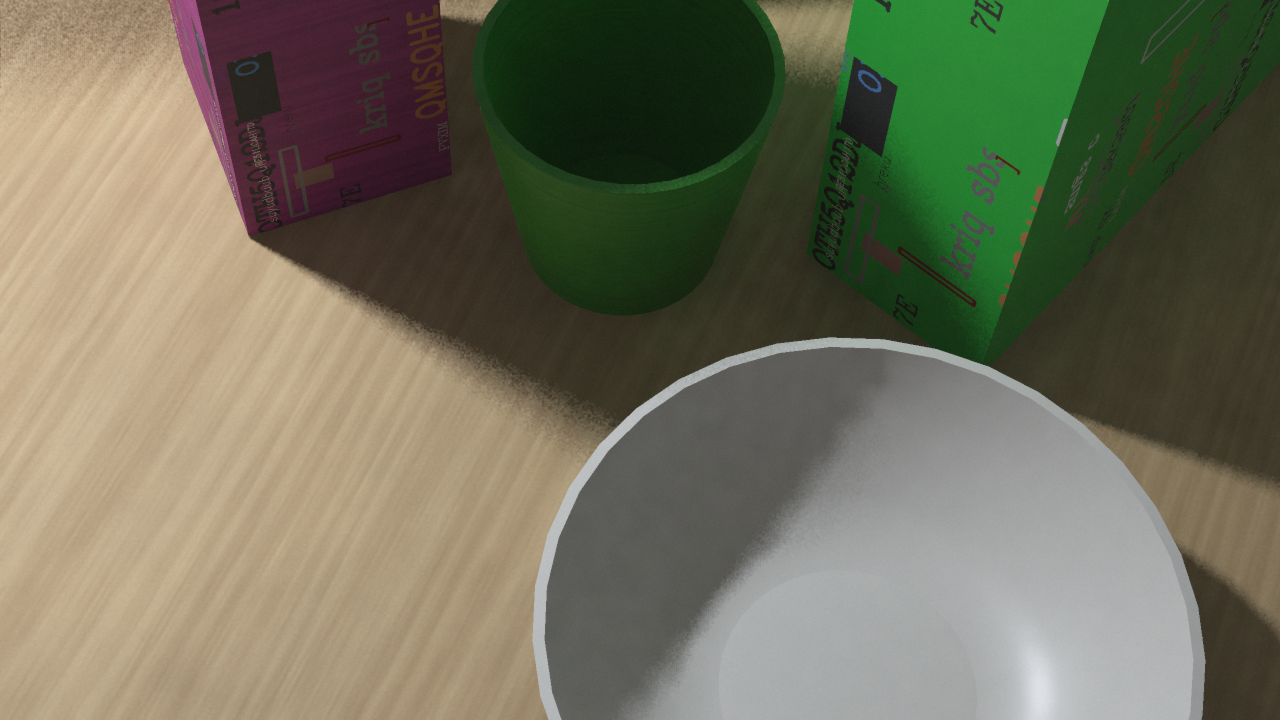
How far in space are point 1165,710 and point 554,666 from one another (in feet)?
0.504

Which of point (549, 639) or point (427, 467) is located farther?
point (427, 467)

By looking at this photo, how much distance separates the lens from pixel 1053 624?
55.1 cm

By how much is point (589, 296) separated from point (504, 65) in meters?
0.073

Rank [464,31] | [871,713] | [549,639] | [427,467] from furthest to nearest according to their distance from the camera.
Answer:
[464,31] → [427,467] → [871,713] → [549,639]

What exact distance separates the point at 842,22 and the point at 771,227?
3.42 inches

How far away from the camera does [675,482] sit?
0.556 meters

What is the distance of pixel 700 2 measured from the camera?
1.920 ft

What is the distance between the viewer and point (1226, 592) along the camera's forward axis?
57.2 cm

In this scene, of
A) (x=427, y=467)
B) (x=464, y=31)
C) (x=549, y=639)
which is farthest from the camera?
(x=464, y=31)

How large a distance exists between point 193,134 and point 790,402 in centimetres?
21.4

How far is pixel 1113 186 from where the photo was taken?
1.926 ft

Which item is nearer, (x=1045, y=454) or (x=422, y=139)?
(x=1045, y=454)

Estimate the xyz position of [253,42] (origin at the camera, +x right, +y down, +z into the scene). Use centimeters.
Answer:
(-10.4, -8.6, 55.1)

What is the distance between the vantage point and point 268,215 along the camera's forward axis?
24.27 inches

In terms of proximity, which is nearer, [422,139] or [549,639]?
[549,639]

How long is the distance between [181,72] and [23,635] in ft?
0.642

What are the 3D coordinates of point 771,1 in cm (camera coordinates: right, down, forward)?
(4.4, -11.9, 67.8)

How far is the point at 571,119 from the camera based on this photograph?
0.621 m

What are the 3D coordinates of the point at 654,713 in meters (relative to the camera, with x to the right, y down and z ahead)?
(0.004, 0.093, 0.537)

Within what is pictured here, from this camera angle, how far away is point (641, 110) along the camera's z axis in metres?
0.624

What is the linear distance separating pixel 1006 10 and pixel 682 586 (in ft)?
0.583

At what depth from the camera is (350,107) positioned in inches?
23.21
